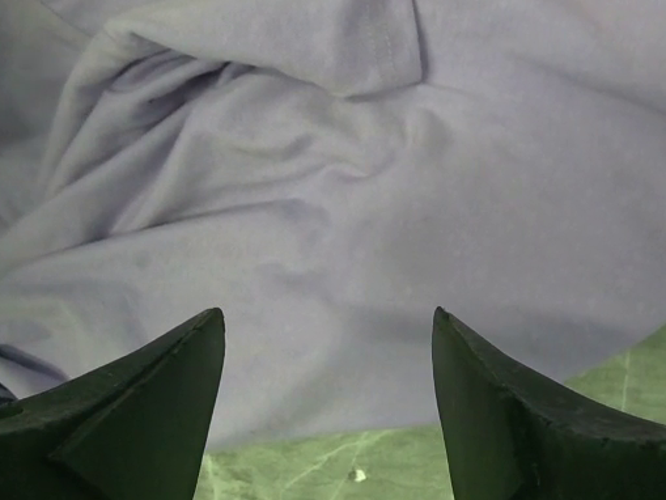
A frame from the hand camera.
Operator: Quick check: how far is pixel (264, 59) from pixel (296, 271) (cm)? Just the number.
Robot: 10.0
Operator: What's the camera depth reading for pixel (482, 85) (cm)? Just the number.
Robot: 21.2
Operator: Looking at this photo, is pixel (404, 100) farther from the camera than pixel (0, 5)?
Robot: No.
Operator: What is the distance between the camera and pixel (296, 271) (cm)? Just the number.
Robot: 25.0
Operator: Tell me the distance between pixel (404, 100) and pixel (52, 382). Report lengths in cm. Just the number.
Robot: 25.2
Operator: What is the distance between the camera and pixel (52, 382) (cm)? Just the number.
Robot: 29.9
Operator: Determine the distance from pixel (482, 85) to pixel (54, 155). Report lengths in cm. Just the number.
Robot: 22.6
